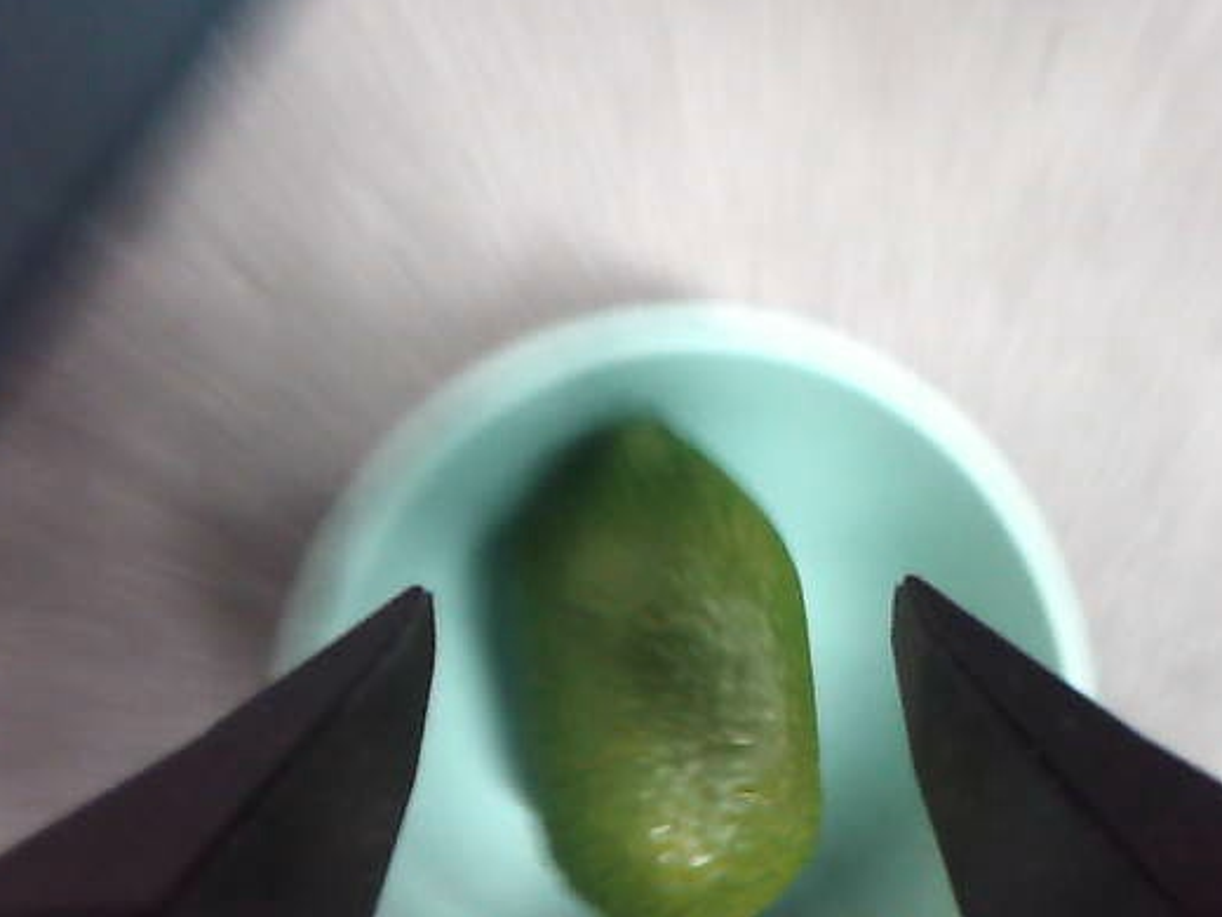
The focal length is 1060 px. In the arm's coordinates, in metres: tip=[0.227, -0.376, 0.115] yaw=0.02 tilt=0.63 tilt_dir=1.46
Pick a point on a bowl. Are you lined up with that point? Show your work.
Bowl: pixel (877, 485)
Going straight down, the gripper lands at: (647, 623)
Offset right in the picture ≈ 0.042 m
Offset up in the picture ≈ 0.024 m
Picture right, in the arm's axes = (cos(yaw), sin(yaw)) = (cos(0.02), sin(0.02)) = (1.000, 0.020)
Picture up, in the arm's axes = (-sin(yaw), cos(yaw)) = (-0.020, 1.000)
Move = offset right · picture right + offset up · picture up = 0.042 · (1.000, 0.020) + 0.024 · (-0.020, 1.000) = (0.042, 0.025) m
New position = tip + move = (0.227, -0.376) + (0.042, 0.025) = (0.269, -0.351) m
Length of the move = √(0.042² + 0.025²) = 0.049 m
Lined up (within 0.02 m)? 0.049 ≥ 0.02, so no
